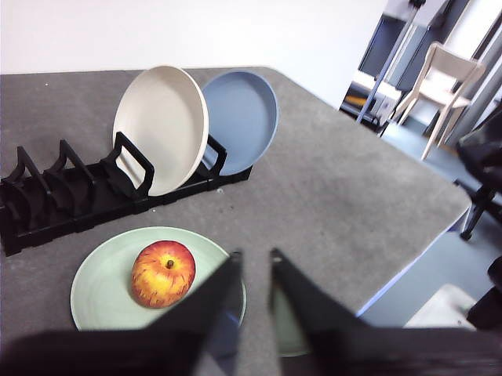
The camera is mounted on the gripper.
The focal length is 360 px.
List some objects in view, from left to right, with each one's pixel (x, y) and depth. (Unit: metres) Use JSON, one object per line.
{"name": "black dish rack", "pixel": [70, 196], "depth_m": 0.492}
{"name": "light green plate", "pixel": [101, 298], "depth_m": 0.414}
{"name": "red apple", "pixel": [163, 272], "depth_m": 0.393}
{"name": "white plate", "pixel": [163, 111], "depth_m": 0.567}
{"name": "blue plate", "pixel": [242, 106], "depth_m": 0.657}

